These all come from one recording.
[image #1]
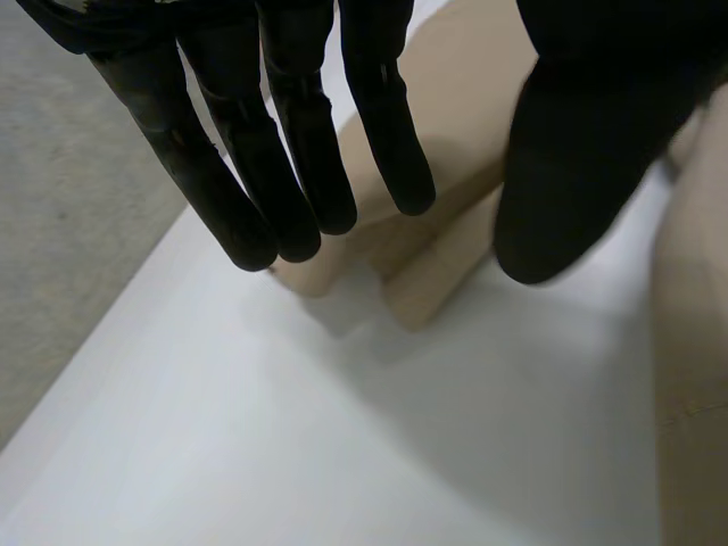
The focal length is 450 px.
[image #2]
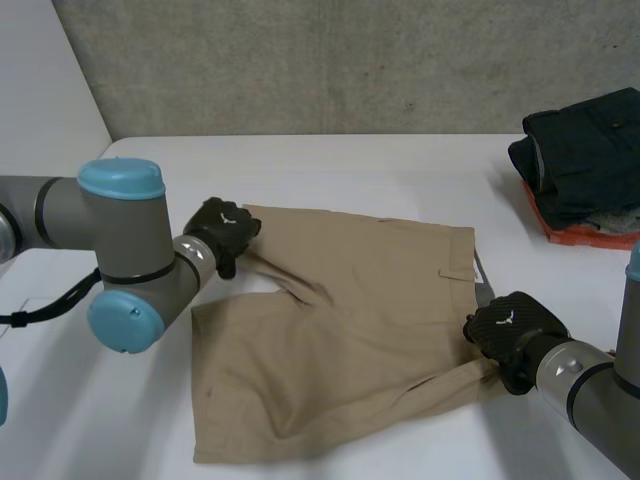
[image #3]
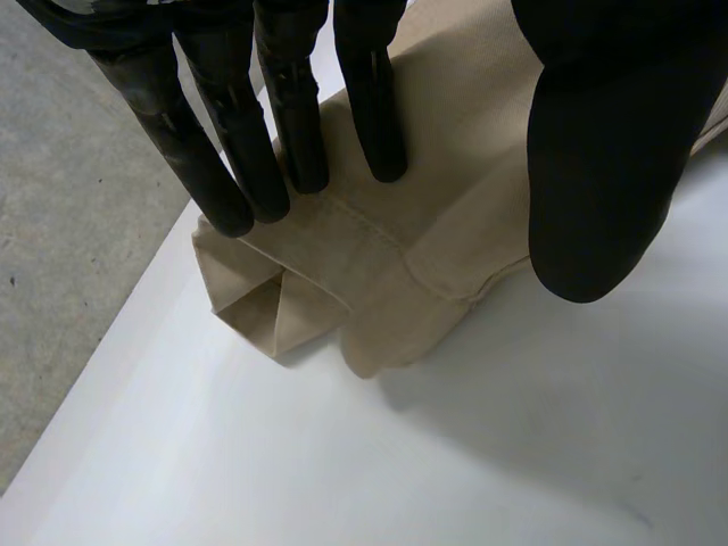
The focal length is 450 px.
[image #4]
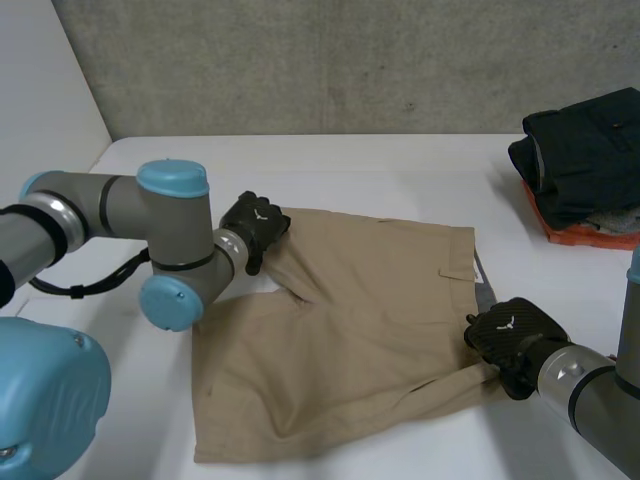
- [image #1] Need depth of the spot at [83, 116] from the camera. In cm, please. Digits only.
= 48.9
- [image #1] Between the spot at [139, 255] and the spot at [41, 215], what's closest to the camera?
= spot at [41, 215]
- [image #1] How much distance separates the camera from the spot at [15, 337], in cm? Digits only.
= 49.4
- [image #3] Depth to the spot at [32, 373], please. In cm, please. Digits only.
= 45.9
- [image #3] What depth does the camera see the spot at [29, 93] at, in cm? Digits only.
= 43.1
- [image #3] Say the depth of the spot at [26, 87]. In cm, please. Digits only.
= 43.0
